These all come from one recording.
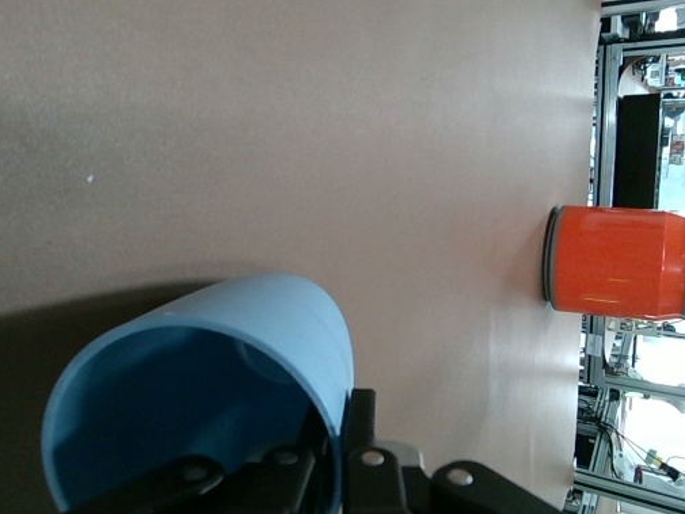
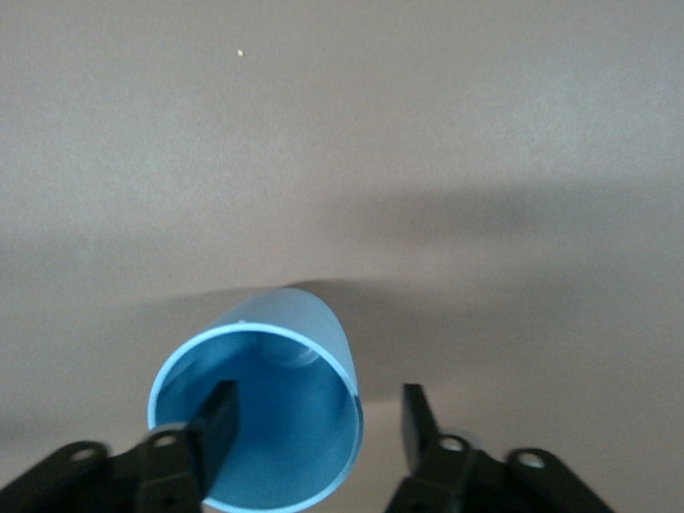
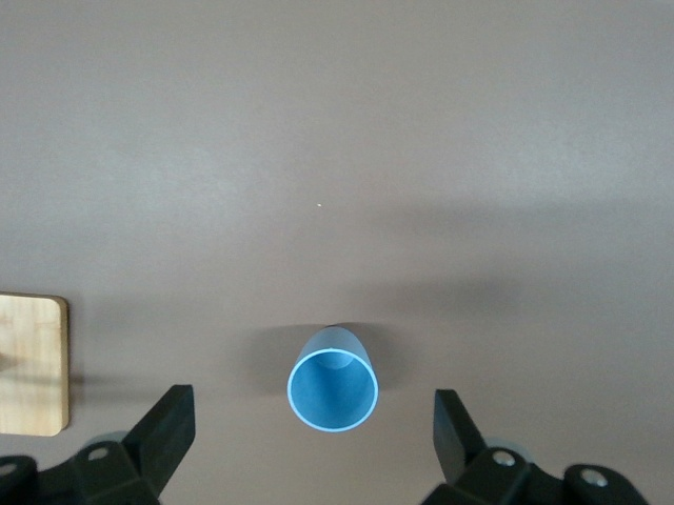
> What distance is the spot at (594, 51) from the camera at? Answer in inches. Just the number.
16.7
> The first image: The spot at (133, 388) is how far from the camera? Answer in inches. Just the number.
6.9
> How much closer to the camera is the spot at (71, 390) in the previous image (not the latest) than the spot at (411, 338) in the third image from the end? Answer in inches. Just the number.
5.9
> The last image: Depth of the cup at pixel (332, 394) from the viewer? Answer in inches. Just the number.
16.6
